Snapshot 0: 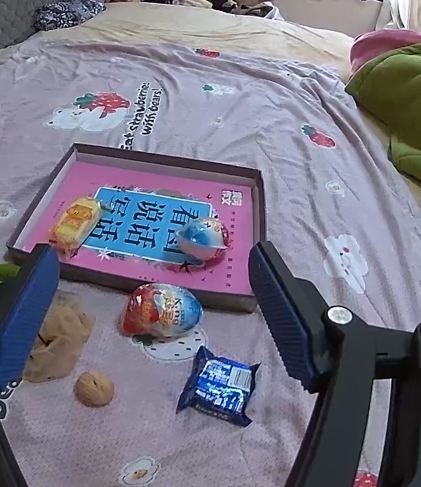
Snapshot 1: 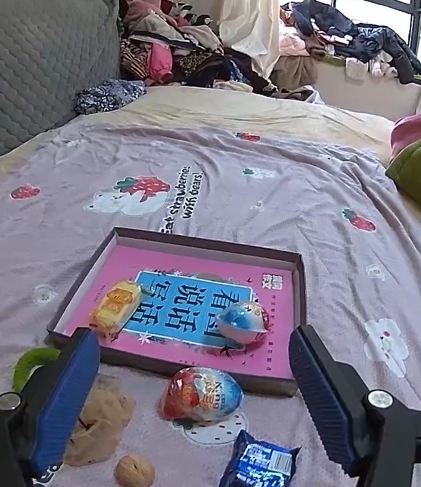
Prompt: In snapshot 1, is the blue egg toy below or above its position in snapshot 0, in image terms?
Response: Below

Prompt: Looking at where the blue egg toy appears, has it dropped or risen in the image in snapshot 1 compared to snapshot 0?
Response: Dropped

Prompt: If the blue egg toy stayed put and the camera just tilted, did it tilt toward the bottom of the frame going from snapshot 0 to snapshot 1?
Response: No

